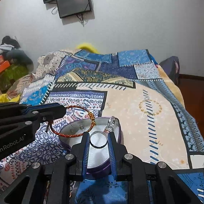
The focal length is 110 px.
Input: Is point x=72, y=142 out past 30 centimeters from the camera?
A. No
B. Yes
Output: A
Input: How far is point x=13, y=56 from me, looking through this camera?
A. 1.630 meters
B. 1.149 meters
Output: B
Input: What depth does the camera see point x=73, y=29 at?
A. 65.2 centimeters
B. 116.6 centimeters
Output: B
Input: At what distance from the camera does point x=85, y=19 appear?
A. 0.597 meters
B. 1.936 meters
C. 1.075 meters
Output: C
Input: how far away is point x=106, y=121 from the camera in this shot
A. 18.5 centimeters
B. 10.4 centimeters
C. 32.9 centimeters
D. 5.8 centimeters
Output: A
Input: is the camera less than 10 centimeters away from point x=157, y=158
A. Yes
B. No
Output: B
